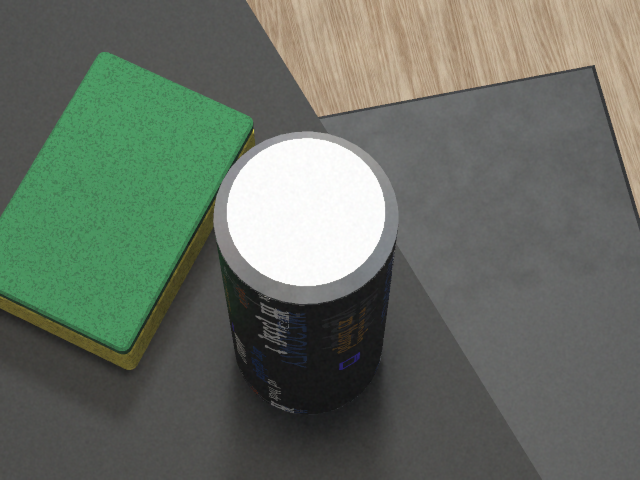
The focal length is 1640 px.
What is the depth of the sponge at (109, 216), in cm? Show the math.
Real size ≈ 10.1 cm
Opposite edges: (51, 332), (176, 84)
Size in the image = √((176 − 51)² + (332 − 84)²) = 278 px
Distance from the camera = focal length × real size ÷ size in the image = 1640 × 10.1 ÷ 278 = 59.6 cm
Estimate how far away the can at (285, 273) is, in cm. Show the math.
Real size ≈ 4.9 cm
Opposite edges: (222, 273), (391, 273)
Size in the image = 391 − 222 = 169 px
Distance from the camera = focal length × real size ÷ size in the image = 1640 × 4.9 ÷ 169 = 47.6 cm
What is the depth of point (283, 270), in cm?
46.0
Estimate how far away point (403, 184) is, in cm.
61.4
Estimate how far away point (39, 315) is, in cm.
57.6
